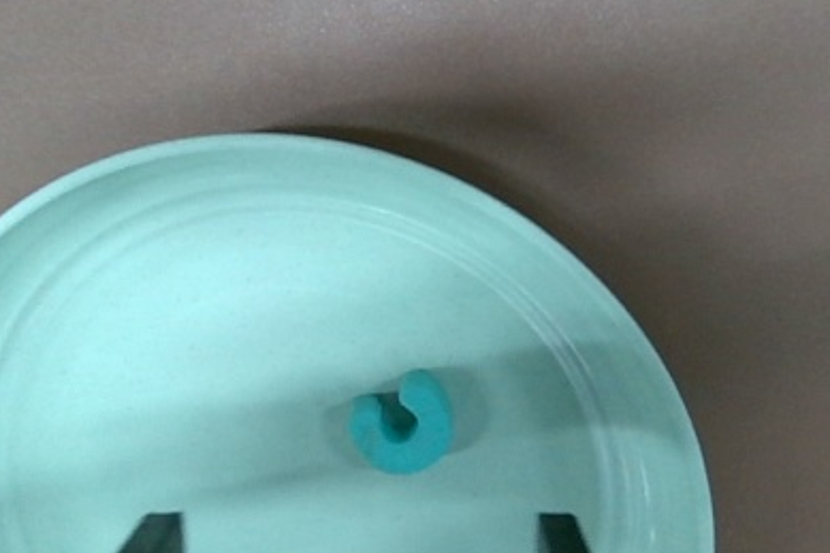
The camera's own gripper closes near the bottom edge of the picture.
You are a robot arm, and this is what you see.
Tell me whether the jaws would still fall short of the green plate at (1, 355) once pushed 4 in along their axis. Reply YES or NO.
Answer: NO.
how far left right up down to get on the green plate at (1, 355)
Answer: Left: 3.5 in, up: 1.2 in.
